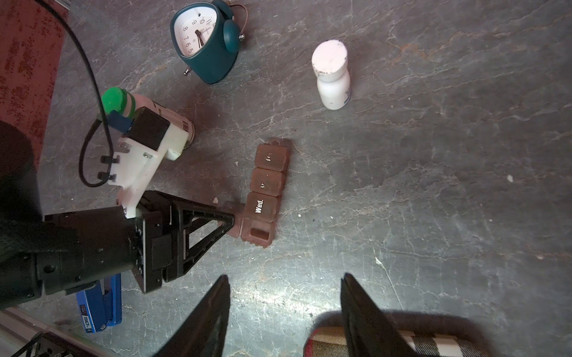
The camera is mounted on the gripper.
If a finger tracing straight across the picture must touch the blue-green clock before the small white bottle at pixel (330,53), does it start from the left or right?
left
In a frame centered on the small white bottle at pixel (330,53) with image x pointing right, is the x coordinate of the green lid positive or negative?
negative
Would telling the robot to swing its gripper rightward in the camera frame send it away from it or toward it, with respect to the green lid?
away from it
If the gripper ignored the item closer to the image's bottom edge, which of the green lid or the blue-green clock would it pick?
the blue-green clock
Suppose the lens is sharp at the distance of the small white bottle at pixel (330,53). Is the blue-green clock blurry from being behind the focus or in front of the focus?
behind the focus
